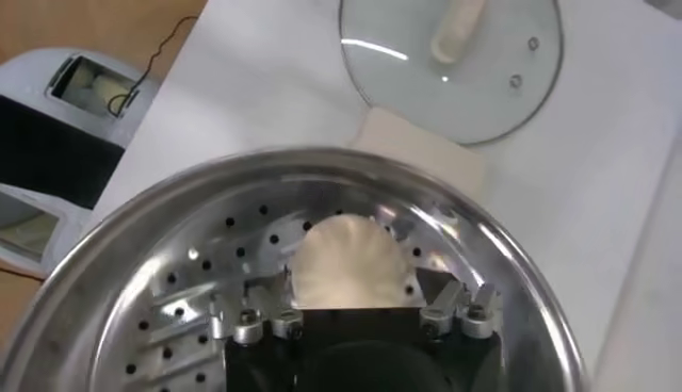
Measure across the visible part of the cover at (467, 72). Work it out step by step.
Real size ≈ 26.6 cm
Edges: (348, 72), (557, 72)
Size in pixels = 557 - 348 = 209 px
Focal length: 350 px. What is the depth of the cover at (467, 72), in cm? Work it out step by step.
Distance from the camera = focal length · real size / size in pixels = 350 · 26.6 / 209 = 44.5 cm
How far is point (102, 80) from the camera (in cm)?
98.2
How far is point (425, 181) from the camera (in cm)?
24.6
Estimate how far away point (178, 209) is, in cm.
24.9
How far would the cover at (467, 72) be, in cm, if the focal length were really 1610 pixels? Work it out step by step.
Distance from the camera = focal length · real size / size in pixels = 1610 · 26.6 / 209 = 204.9 cm
